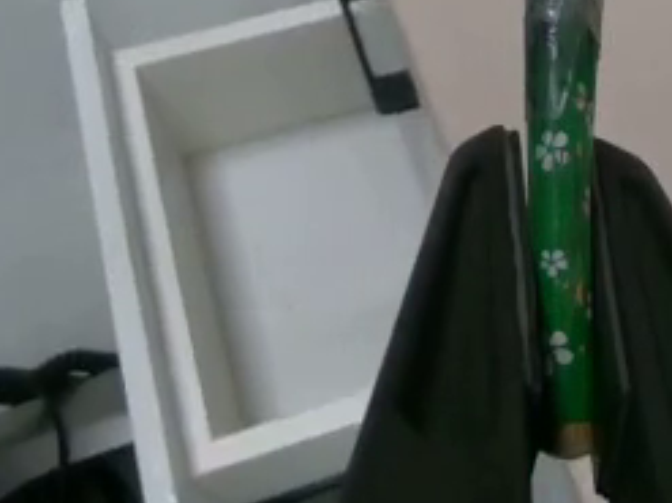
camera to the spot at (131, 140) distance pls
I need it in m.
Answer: 0.672 m
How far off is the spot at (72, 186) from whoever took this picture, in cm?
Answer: 127.4 cm
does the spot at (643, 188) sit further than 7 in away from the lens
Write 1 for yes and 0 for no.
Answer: 0
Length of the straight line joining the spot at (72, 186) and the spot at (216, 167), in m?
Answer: 0.563 m
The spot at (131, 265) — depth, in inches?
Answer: 23.5 in
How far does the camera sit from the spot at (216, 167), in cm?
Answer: 77.2 cm
